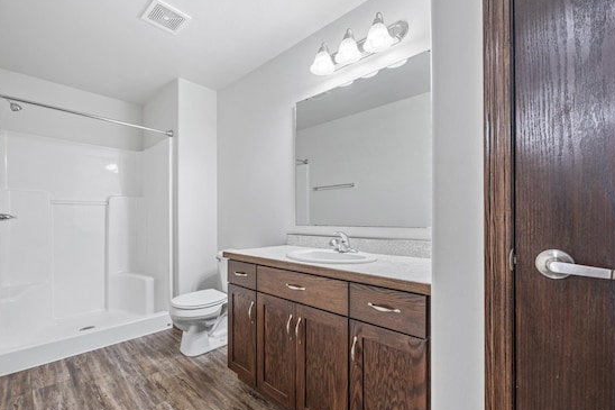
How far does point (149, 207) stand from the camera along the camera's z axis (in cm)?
319

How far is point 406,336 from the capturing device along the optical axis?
102 centimetres

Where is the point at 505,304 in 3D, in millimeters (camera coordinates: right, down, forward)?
(520, 264, 778)

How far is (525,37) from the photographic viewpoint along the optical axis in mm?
781

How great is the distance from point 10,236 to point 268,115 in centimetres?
257

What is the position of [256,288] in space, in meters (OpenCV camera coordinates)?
(-0.30, 0.48, 1.65)

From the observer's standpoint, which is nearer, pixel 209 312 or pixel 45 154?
pixel 209 312

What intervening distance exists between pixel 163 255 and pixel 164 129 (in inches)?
51.9

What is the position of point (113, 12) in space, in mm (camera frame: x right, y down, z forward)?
(-1278, -1259, 1907)

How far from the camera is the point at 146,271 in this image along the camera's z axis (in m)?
3.15

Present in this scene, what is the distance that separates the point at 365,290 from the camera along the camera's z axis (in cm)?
116

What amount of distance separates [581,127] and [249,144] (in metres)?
2.33

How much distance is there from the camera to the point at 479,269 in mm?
839

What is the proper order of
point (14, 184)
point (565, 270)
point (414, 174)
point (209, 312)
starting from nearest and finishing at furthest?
1. point (565, 270)
2. point (414, 174)
3. point (209, 312)
4. point (14, 184)

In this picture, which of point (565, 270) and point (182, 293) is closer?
point (565, 270)

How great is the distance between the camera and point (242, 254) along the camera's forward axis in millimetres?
1753

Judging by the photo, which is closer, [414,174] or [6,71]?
[414,174]

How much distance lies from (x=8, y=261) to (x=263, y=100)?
2.69m

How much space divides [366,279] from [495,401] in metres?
0.51

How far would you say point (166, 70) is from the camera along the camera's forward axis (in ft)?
8.79

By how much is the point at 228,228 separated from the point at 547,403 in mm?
2599

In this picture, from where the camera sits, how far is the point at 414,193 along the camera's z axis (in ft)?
5.42

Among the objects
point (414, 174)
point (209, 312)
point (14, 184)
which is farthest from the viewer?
point (14, 184)
